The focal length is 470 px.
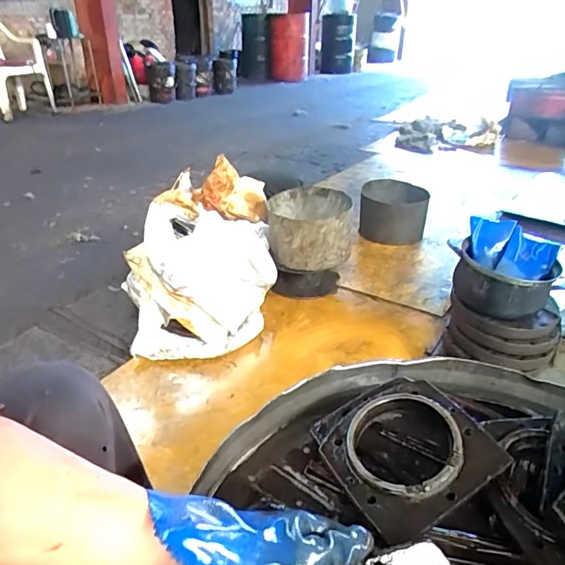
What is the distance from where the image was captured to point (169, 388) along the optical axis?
123.3 cm

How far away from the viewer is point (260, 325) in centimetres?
144.8

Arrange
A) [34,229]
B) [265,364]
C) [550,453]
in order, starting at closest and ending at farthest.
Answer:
1. [550,453]
2. [265,364]
3. [34,229]

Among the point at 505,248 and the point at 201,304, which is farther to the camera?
the point at 201,304

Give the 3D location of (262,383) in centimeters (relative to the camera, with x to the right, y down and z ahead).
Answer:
(-5.4, 26.7, 125.3)

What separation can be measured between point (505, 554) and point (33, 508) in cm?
43.0

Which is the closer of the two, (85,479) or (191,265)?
(85,479)

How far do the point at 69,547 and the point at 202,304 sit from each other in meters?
1.059

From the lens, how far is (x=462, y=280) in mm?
1153

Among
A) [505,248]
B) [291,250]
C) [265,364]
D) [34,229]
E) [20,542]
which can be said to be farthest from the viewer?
[34,229]

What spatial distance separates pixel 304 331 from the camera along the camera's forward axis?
144.8 centimetres

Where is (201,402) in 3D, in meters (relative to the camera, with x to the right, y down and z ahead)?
(-0.206, 0.304, 1.198)

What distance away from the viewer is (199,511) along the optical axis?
0.370 m

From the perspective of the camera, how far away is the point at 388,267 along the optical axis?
1.746 metres

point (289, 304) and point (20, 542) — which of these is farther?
point (289, 304)

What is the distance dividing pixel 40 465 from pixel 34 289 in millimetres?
1529

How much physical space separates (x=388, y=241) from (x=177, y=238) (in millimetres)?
925

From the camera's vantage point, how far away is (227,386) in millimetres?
1254

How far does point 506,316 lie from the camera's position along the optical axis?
3.653ft

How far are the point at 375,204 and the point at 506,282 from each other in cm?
89.3

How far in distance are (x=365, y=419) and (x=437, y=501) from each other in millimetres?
119

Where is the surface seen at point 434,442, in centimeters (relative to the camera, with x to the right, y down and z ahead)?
(19.3, 20.2, 60.0)

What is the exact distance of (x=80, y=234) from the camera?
205.4 cm
